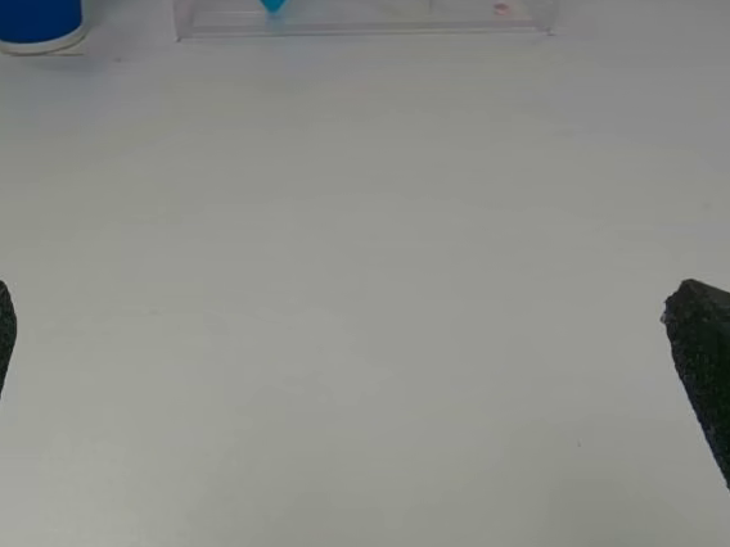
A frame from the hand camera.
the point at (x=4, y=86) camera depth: 0.480 meters.
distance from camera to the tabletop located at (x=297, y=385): 0.288 meters.
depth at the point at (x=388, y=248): 0.355 meters.
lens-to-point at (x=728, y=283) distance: 0.343 meters.
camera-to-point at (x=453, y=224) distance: 0.370 meters.
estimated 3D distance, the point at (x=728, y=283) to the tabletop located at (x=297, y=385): 0.178 meters.
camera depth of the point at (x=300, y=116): 0.449 meters.
